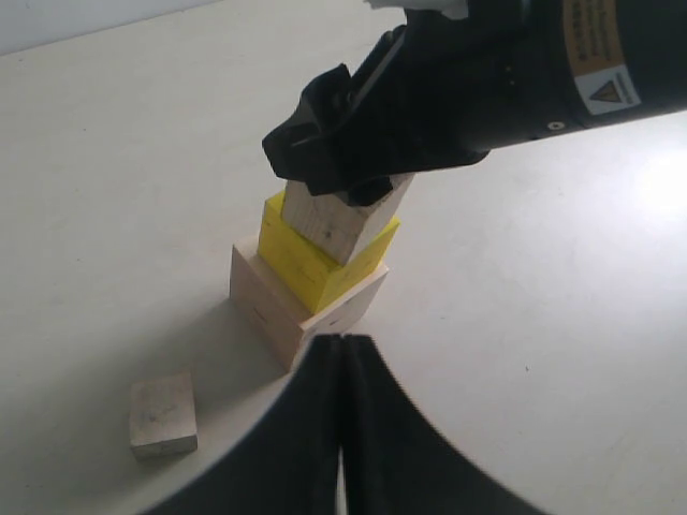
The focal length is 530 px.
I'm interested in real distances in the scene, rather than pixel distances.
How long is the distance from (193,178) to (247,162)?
0.05 metres

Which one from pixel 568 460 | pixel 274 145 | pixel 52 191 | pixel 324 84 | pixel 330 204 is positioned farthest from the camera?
pixel 52 191

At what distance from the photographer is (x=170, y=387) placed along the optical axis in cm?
34.2

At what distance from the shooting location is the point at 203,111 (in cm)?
53.3

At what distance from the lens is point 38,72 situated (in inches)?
20.49

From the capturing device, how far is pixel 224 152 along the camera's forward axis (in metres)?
0.51

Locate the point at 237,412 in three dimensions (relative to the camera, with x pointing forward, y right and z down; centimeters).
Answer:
(37.9, -7.4, 12.8)

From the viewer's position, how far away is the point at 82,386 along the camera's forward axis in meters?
0.37

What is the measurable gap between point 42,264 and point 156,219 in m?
0.09

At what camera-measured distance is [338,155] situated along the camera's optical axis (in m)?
0.22

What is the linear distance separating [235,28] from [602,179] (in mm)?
448

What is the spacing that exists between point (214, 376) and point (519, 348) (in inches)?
9.92

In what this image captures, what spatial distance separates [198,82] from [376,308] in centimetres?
30.5

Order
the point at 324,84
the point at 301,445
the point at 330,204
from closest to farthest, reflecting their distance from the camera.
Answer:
the point at 301,445, the point at 324,84, the point at 330,204

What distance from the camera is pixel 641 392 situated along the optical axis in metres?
0.45

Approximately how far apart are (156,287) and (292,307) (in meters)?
0.14

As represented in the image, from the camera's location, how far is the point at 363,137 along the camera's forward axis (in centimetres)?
21.3

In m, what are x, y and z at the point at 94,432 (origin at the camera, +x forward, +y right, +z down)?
(0.355, -0.164, 0.133)

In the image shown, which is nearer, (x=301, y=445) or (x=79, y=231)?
(x=301, y=445)

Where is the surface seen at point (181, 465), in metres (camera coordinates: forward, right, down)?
(0.354, -0.106, 0.154)

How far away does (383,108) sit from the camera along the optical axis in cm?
20.2

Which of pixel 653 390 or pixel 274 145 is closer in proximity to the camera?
pixel 274 145

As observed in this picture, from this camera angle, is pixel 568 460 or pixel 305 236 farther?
pixel 568 460
